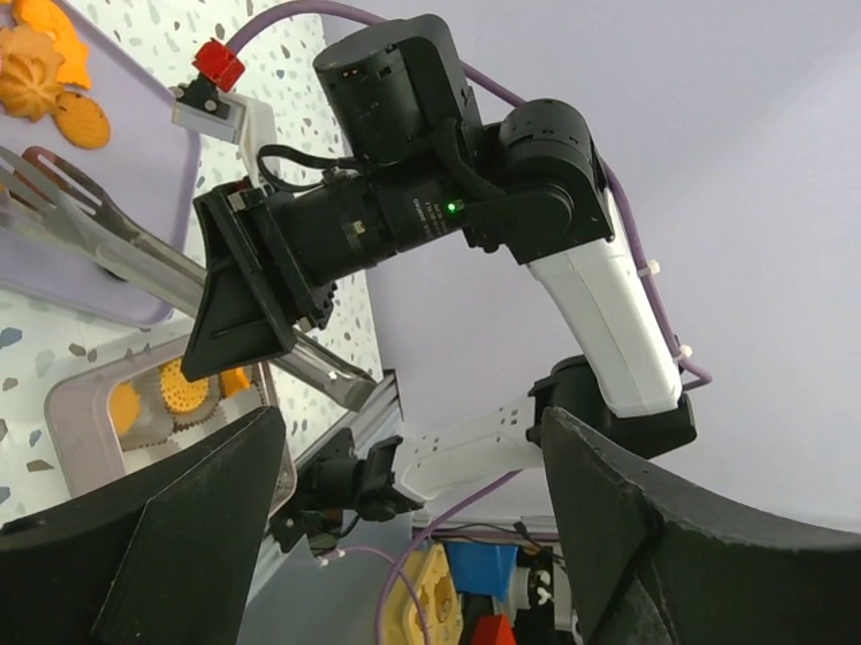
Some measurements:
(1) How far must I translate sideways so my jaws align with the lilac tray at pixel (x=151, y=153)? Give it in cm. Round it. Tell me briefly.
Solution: 24 cm to the left, roughly.
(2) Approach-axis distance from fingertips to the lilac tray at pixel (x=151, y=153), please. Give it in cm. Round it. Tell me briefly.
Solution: Roughly 34 cm.
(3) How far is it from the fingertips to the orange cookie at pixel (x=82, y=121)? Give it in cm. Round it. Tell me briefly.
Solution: Around 40 cm, I'd say.
